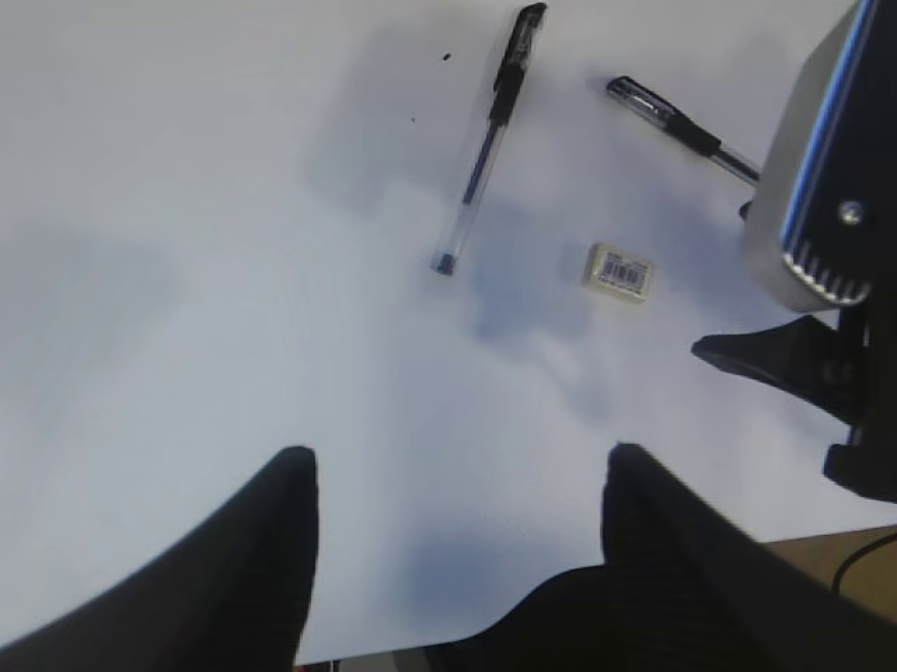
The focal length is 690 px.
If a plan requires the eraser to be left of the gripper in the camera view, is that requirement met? no
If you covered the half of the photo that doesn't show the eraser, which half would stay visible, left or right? right
